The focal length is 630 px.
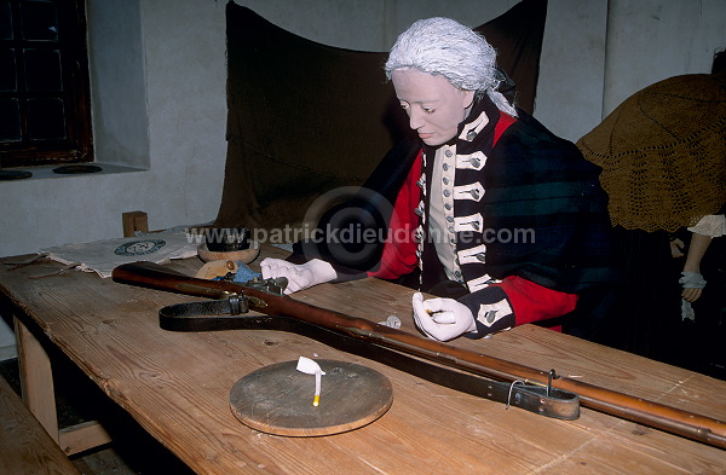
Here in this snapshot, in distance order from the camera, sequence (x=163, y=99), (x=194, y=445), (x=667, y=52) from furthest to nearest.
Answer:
(x=163, y=99) > (x=667, y=52) > (x=194, y=445)

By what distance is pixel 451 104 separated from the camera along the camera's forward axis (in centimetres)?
166

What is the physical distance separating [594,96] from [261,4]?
2264mm

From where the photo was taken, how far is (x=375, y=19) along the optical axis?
16.1 feet

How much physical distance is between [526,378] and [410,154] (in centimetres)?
105

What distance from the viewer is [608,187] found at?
2.67 meters

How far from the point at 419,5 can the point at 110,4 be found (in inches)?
88.3

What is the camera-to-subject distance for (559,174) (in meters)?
1.73

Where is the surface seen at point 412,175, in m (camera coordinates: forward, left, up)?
(2.06, -0.16, 0.20)

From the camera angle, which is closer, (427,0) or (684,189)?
(684,189)

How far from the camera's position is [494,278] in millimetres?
1787

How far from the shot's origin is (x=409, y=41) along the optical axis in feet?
5.26

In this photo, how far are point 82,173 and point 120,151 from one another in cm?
38

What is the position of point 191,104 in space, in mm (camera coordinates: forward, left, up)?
(4012, 1096, 852)

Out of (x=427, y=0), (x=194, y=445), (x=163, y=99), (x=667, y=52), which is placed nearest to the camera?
(x=194, y=445)

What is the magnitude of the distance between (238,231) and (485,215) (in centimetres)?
85

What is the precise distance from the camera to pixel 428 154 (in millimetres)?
1937

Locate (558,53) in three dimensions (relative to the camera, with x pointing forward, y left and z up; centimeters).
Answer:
(390, -122, 114)

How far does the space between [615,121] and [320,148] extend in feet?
6.65

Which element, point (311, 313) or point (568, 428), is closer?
point (568, 428)

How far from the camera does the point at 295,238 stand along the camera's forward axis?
4.09m

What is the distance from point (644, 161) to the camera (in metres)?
2.61

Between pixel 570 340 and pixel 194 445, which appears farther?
pixel 570 340
